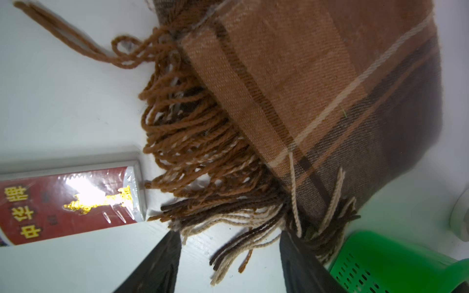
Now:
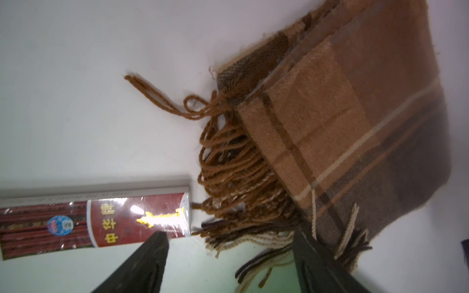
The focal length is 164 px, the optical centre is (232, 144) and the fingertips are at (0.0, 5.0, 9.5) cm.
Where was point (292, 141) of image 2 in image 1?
[261, 90]
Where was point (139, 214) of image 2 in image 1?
[66, 198]
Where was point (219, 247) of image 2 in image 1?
[186, 231]
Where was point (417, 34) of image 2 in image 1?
out of view
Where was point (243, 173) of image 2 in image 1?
[202, 137]
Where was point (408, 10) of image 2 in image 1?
out of view
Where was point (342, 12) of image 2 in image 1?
out of view
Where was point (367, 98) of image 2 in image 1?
[352, 37]
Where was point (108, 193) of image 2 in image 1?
[18, 173]
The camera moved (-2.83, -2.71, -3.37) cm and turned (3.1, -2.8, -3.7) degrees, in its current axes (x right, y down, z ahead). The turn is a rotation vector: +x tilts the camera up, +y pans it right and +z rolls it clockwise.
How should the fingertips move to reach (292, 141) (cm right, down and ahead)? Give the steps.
In image 1: (261, 90)
Lens distortion: small, but non-square pixels can throw off triangulation
Estimated depth ~ 16.3 cm
Right of the camera = (x - centre x) * depth / focal length = (292 - 232) * 16.3 / 164 = 6.0 cm
Down from the camera = (y - centre y) * depth / focal length = (141 - 144) * 16.3 / 164 = -0.3 cm
Offset = (right, down, depth) - fingertips = (6.0, -0.3, 16.3) - (0.0, 5.0, 9.5) = (6.0, -5.3, 6.8) cm
Between the fingers? no
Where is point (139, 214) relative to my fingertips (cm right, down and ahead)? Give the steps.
In image 1: (66, 198)
Lens distortion: small
With the camera's turn undone = (66, 198) rotated by (-3.1, 2.8, 3.7) degrees = (76, 195)
Disparity in x = 76 - 139 = -63 px
Pixels from centre = 76 - 232 = -156 px
Depth = (focal length * move right - pixels from centre * move ahead) / disparity = (164 * (-2.83) - (-156) * (-3.37)) / (-63) = (-464.12 - 525.72) / (-63) = -989.84 / (-63) = 15.7 cm
Right of the camera ~ -8.9 cm
Down from the camera ~ 6.3 cm
Offset = (right, down, depth) - fingertips = (-8.9, 6.3, 15.7) - (0.0, 5.0, 9.5) = (-8.9, 1.3, 6.2) cm
Between the fingers? no
